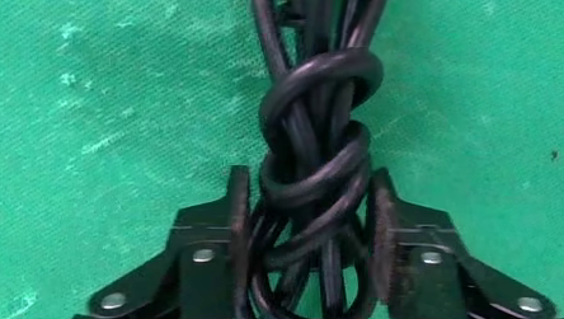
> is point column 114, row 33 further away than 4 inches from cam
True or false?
True.
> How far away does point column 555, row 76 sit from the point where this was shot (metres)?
Around 0.181 metres.
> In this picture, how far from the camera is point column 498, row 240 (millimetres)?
Around 197 millimetres.
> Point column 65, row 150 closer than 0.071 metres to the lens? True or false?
False.
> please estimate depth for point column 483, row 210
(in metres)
Around 0.193 metres.
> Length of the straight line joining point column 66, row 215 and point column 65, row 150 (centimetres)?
Around 2.2 centimetres.
